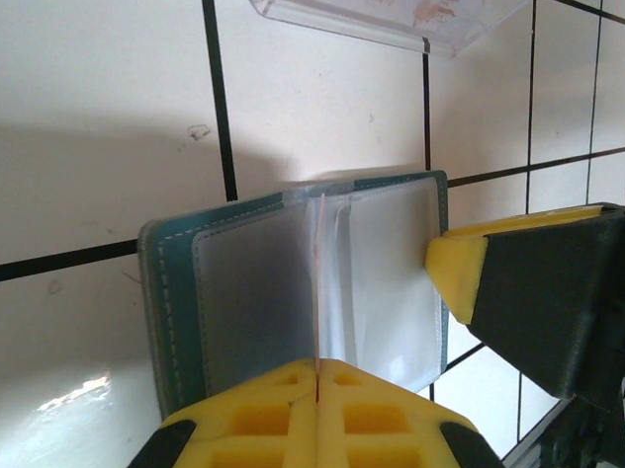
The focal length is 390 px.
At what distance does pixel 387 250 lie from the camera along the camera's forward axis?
157mm

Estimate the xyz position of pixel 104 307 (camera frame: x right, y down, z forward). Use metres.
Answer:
(-0.057, 0.020, 0.105)

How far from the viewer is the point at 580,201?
0.299 meters

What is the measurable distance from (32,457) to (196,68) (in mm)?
114

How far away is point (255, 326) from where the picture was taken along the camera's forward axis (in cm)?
12.0

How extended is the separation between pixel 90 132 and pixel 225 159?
3.8cm

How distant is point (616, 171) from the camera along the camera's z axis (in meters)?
0.340

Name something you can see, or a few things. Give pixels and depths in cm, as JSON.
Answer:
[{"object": "open card holder", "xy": [242, 294], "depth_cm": 11.6}]

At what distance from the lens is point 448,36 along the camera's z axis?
17.3 centimetres

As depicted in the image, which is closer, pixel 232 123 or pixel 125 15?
pixel 125 15

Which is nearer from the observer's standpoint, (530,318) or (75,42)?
(75,42)

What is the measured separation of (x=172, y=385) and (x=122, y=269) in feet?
0.114

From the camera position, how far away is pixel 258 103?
126 mm

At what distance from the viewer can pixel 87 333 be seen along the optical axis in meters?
0.104

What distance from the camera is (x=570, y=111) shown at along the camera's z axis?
0.879 feet

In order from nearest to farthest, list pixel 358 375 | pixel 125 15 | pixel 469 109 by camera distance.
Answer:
pixel 358 375, pixel 125 15, pixel 469 109

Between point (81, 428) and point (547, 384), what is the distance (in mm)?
141

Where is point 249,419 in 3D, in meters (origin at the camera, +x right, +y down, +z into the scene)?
(-0.011, 0.034, 0.071)
